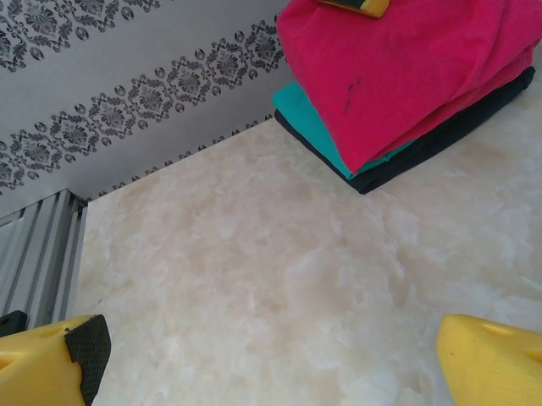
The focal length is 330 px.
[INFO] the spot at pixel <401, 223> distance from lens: 0.290 metres
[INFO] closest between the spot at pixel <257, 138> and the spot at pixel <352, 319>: the spot at pixel <352, 319>
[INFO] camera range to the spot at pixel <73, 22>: 0.385 metres
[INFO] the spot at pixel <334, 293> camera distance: 0.265 metres
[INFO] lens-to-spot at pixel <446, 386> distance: 0.202 metres
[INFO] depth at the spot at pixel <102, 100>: 0.448 metres
